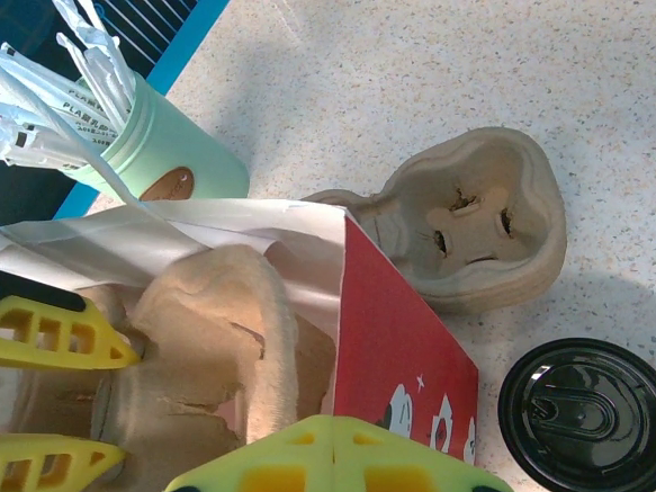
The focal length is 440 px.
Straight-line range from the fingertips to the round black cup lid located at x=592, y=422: 22.9cm.
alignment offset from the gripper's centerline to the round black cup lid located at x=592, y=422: 15.2cm right, then 11.8cm down.
